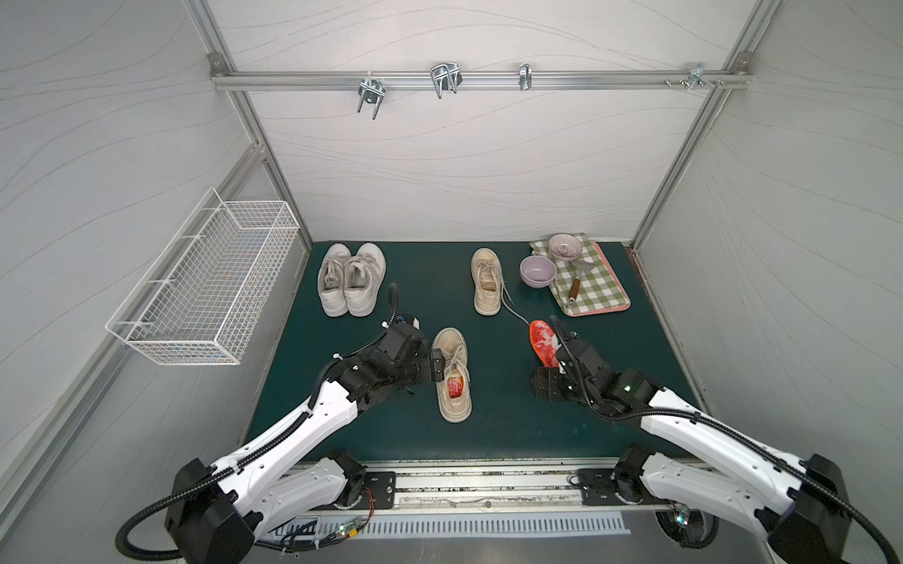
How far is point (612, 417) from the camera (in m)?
0.553
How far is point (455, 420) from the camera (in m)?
0.833
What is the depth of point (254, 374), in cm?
93.0
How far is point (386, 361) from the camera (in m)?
0.589
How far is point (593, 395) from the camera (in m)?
0.595
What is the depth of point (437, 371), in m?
0.710
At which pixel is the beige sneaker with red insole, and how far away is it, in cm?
(486, 263), 107.9 cm
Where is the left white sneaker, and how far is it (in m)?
(331, 281), 1.040 m
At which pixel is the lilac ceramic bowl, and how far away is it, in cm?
(536, 271), 112.5 cm
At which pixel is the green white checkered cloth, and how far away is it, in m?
(591, 291), 1.099 m
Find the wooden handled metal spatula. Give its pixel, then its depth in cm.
(581, 268), 113.6 cm
